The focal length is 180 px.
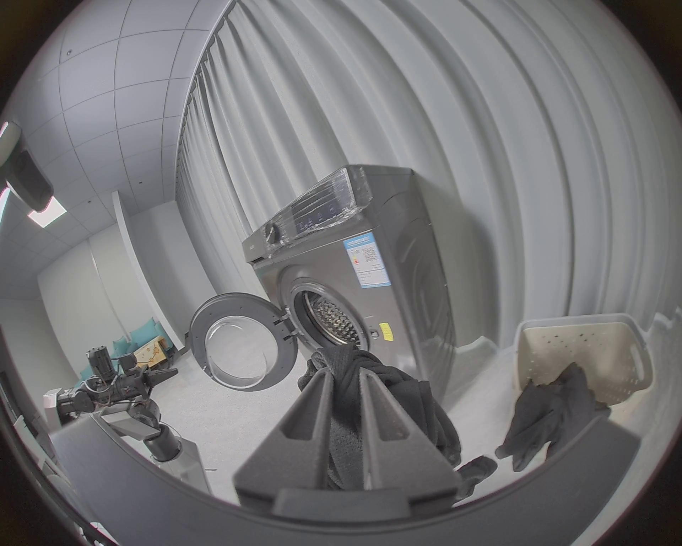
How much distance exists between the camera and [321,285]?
50.9 centimetres

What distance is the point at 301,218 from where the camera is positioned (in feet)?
1.360

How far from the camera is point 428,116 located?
503 mm

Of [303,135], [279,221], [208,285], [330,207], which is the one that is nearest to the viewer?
[330,207]

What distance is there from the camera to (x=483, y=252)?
601mm

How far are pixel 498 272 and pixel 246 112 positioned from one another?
1.647 m

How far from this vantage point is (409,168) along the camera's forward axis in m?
0.567

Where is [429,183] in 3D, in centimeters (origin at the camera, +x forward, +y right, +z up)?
(57.3, 30.8, 31.5)

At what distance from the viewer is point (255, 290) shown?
1918 mm

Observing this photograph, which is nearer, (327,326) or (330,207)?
(330,207)

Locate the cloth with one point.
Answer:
[405,406]

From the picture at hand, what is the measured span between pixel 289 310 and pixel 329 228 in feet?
1.485

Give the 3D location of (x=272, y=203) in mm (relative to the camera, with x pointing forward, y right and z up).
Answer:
(1155, -463, 470)

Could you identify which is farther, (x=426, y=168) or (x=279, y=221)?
(x=426, y=168)

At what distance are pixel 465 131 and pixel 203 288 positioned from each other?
4673 millimetres

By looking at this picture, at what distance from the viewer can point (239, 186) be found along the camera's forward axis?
4.067 ft

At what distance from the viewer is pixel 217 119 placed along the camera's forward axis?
1.067 m

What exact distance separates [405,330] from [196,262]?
4.571 metres

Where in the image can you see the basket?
(589, 349)
